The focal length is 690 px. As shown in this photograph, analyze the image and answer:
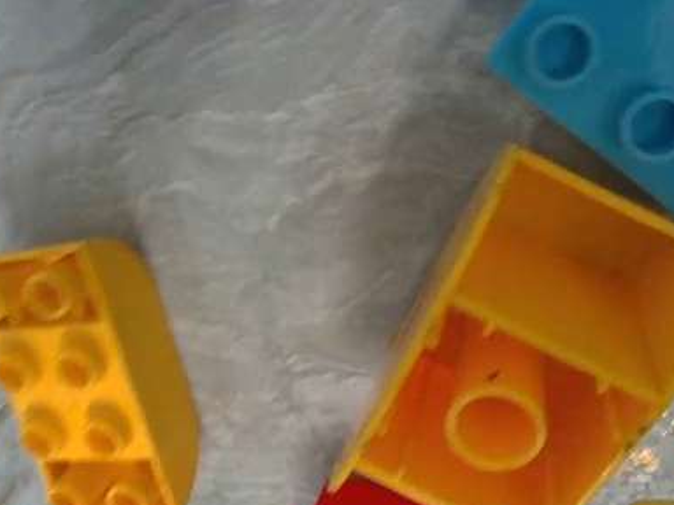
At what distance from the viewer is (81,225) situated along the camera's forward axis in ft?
0.48

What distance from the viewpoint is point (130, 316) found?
0.14m

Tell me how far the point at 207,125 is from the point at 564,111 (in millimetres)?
67

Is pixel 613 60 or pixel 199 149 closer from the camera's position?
pixel 613 60

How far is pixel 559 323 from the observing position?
0.09m

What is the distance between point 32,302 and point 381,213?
0.07 meters

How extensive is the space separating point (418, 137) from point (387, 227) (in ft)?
0.06

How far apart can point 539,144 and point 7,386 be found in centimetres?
11.4

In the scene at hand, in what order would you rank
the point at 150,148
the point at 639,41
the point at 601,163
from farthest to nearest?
the point at 150,148
the point at 601,163
the point at 639,41

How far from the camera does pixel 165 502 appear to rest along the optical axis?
14.5 cm

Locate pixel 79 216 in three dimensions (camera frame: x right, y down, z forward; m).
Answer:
(-0.055, -0.008, 0.147)

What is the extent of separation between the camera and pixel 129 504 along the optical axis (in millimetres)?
144

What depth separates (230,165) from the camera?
0.438ft

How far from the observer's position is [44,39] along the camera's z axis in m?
0.14

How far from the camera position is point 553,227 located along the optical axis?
11.2cm

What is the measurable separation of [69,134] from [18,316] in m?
0.04

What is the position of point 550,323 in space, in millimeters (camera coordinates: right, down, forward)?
(28, 9, 88)

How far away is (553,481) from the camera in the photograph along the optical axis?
9.6 cm

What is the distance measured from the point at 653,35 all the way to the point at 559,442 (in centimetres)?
5.7

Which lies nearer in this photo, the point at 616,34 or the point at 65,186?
the point at 616,34

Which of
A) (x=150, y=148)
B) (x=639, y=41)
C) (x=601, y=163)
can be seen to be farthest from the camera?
(x=150, y=148)

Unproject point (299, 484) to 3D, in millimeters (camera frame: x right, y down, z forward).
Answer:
(-9, 54, 157)
